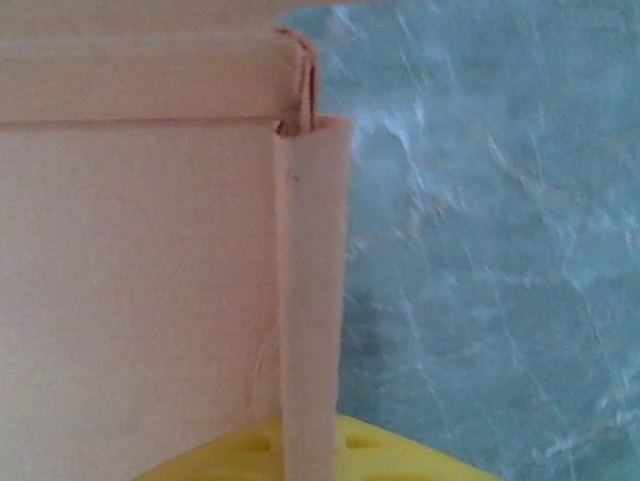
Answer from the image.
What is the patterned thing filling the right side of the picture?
A marbled blue-green surface
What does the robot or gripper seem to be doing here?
Handling a cardboard box
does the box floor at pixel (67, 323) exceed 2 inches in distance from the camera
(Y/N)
Y
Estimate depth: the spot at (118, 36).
4.7 inches
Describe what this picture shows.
A close view of part of an open cardboard box with a folded side wall, on a blue-green marbled surface, with yellow gripper parts at the bottom edge.
